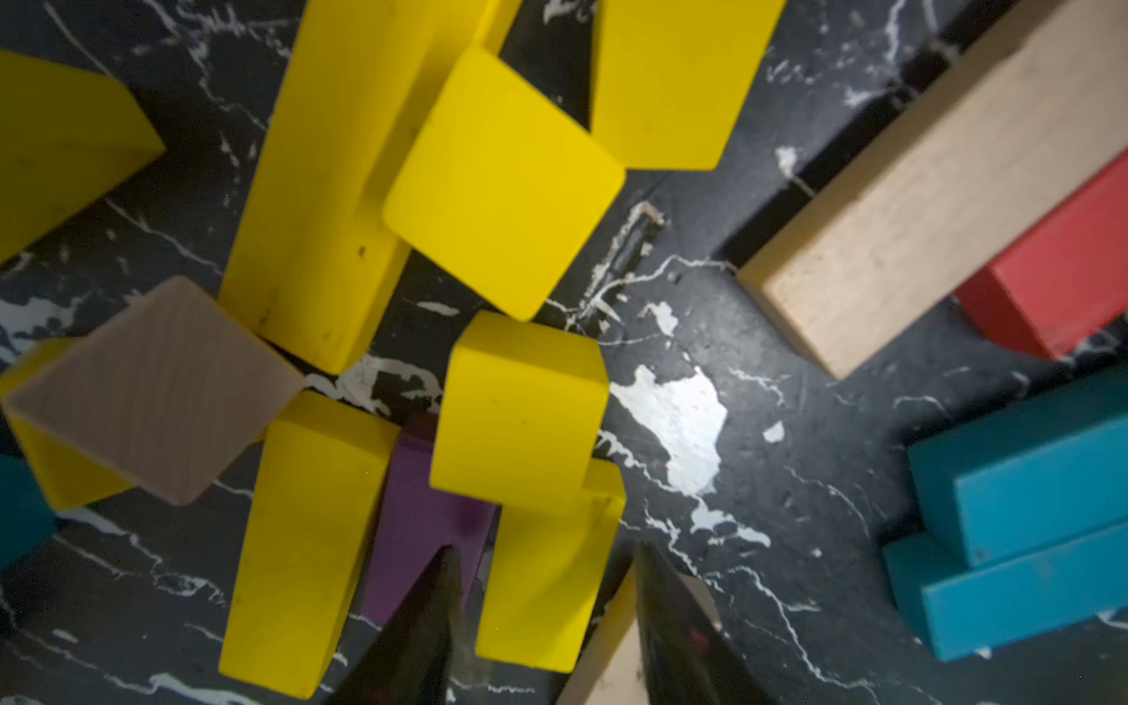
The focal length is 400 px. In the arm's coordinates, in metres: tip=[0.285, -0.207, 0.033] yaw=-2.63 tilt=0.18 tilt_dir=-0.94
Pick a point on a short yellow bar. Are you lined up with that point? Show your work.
Short yellow bar: at (550, 586)
Where the gripper would land: (552, 545)
Offset right in the image ≈ -0.001 m
Offset up in the image ≈ -0.013 m
Image right, in the arm's axes = (cos(yaw), sin(yaw)) = (cos(-2.63), sin(-2.63)) = (-0.872, -0.490)
Image up, in the arm's axes = (-sin(yaw), cos(yaw)) = (0.490, -0.872)
Move = offset right × image right + offset up × image up = -0.001 × (-0.872, -0.490) + (-0.013) × (0.490, -0.872) = (-0.005, 0.012) m
Goal = tip + move = (0.285, -0.207) + (-0.005, 0.012) = (0.280, -0.195) m
Distance to move = √((-0.005)² + 0.012²) = 0.013 m
Lined up (within 0.02 m)? 0.013 < 0.02, so yes
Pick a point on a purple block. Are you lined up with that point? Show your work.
Purple block: at (421, 518)
Where the gripper would land: (552, 545)
Offset right in the image ≈ -0.034 m
Offset up in the image ≈ 0.007 m
Image right, in the arm's axes = (cos(yaw), sin(yaw)) = (cos(-2.63), sin(-2.63)) = (-0.872, -0.490)
Image up, in the arm's axes = (-sin(yaw), cos(yaw)) = (0.490, -0.872)
Move = offset right × image right + offset up × image up = -0.034 × (-0.872, -0.490) + 0.007 × (0.490, -0.872) = (0.033, 0.011) m
Goal = tip + move = (0.285, -0.207) + (0.033, 0.011) = (0.318, -0.196) m
Distance to move = √(0.033² + 0.011²) = 0.035 m
Lined up (within 0.02 m)? 0.035 ≥ 0.02, so no
